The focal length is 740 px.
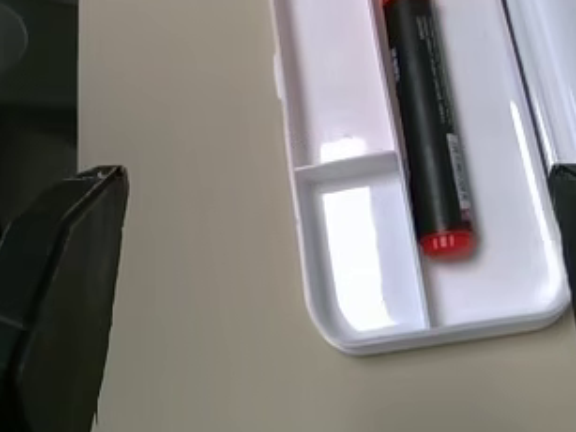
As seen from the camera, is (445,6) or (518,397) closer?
(518,397)

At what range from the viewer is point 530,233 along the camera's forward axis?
24.4 cm

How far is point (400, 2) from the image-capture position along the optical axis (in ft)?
0.845

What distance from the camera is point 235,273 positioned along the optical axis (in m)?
0.265

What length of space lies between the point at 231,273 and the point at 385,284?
55 millimetres

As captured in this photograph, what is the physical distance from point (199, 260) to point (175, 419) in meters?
0.055

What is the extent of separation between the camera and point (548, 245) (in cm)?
24.2

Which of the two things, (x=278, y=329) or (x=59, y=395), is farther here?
(x=278, y=329)

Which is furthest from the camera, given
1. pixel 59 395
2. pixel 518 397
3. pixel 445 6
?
pixel 445 6

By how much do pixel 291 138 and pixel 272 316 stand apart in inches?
2.46

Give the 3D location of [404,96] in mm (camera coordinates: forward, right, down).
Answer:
(253, 40, -41)

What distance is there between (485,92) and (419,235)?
57 mm

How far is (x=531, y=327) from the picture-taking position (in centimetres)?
23.6

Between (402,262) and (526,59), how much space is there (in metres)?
0.082

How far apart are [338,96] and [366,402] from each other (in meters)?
0.107

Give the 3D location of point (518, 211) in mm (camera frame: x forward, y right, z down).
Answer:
(246, 76, -2)

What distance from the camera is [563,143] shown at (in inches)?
9.40

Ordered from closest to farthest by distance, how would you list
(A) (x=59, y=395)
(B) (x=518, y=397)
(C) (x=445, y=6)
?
(A) (x=59, y=395)
(B) (x=518, y=397)
(C) (x=445, y=6)

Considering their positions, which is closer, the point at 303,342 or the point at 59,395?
the point at 59,395

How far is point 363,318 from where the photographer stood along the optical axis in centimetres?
24.9

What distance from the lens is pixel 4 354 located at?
82 millimetres

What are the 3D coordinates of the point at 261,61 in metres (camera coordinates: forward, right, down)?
(0.282, -0.010, -0.060)

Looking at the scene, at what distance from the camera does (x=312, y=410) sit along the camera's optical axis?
0.248m
